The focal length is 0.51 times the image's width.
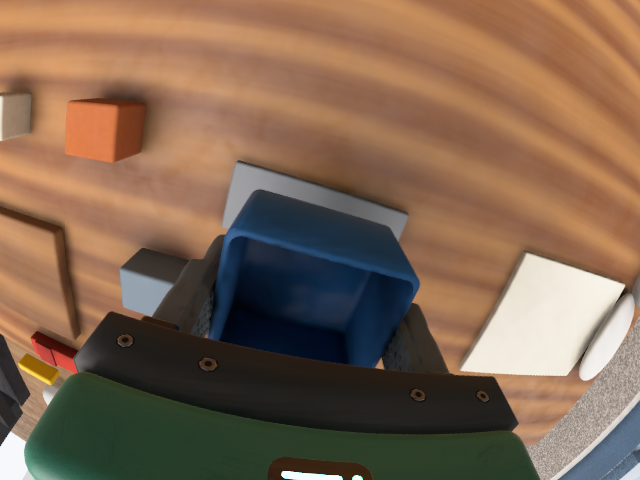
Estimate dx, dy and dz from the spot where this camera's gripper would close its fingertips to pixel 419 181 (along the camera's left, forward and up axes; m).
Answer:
(-0.080, 0.062, 0.057)

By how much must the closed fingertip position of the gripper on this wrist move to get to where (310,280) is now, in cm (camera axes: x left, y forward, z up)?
(-0.3, 0.0, -0.6)

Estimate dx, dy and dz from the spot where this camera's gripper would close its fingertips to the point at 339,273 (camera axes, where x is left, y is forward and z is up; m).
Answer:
(-0.017, -0.001, -0.002)

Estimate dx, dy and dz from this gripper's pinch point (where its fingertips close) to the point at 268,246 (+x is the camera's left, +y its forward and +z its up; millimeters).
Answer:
(17, -8, 12)

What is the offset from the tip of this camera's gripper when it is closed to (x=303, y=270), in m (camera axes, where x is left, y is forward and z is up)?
(0.001, -0.003, 0.000)

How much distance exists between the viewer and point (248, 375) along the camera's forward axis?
0.218 feet

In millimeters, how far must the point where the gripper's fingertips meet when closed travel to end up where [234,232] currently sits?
68

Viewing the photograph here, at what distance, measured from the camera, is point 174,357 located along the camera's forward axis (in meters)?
0.064

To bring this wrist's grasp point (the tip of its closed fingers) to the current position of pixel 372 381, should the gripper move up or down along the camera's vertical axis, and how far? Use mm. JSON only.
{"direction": "down", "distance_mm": 20}

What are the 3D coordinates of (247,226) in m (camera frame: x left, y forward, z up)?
(0.024, 0.104, 0.004)

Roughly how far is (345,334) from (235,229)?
101 mm

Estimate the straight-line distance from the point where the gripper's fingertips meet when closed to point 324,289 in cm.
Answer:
1.5

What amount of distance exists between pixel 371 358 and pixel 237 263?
0.072m

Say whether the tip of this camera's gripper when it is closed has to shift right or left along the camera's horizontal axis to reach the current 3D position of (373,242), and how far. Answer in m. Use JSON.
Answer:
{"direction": "right", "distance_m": 0.029}

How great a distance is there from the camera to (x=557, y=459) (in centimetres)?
90.1

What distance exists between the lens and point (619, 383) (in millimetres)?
763

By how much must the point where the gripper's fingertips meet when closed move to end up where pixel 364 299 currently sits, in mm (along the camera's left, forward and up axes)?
(-30, -3, -15)

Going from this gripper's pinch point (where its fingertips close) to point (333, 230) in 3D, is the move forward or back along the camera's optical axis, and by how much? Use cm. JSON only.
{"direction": "back", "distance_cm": 3.9}

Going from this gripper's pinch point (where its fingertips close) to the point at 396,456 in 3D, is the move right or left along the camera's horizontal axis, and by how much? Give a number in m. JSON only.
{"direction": "right", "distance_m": 0.023}

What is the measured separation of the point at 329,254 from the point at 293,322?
8.0cm
